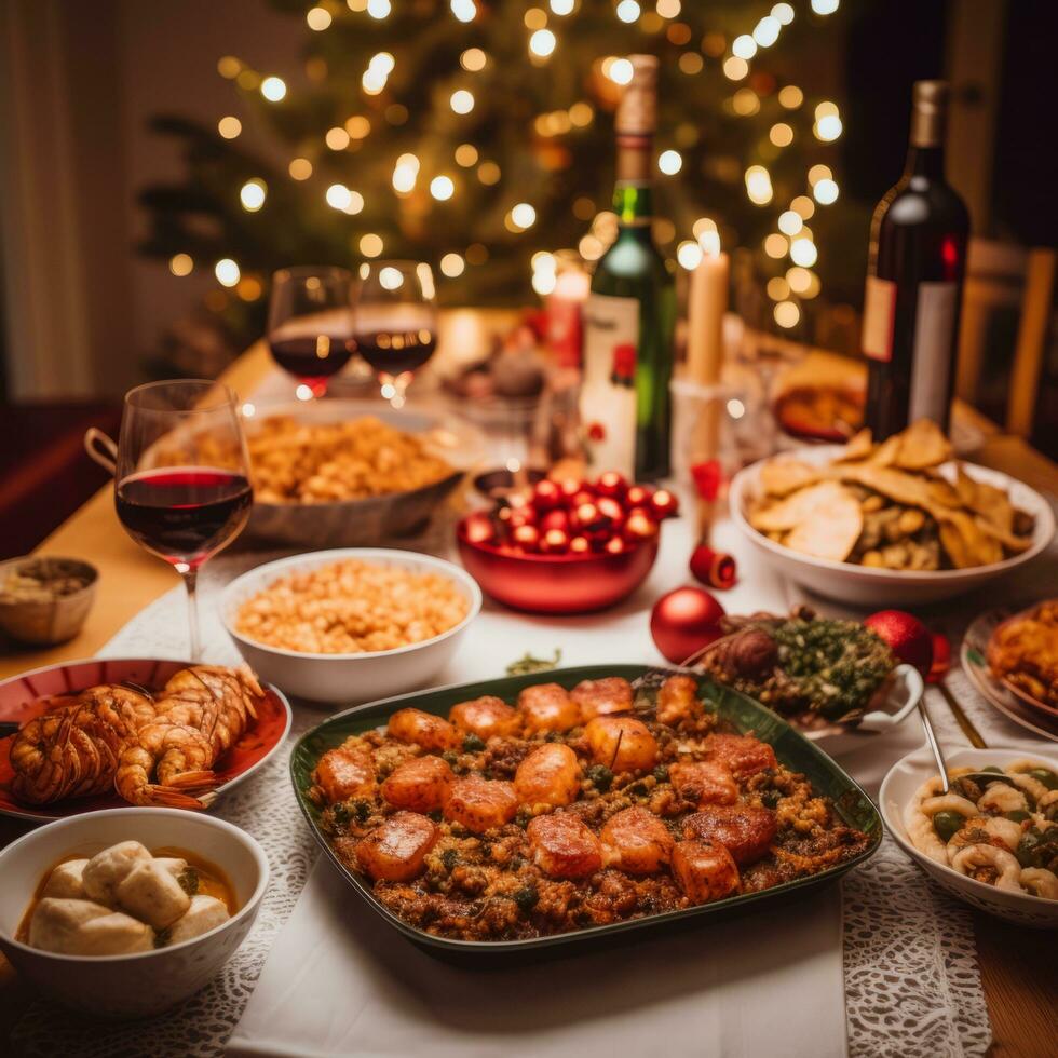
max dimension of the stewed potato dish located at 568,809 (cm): 29.7
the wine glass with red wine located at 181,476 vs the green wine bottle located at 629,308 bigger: green wine bottle
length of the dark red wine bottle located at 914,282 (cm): 26.1
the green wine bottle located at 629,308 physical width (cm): 7.1
